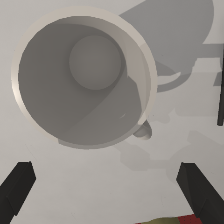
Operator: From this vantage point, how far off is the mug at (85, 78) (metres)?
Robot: 0.165 metres
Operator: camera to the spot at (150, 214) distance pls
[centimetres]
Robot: 30.7 centimetres
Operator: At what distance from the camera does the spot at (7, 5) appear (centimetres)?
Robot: 13.1 centimetres
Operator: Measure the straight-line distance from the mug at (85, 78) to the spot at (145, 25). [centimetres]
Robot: 8.7 centimetres
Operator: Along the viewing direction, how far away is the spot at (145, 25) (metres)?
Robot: 0.150 metres
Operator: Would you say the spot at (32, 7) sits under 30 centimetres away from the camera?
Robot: yes
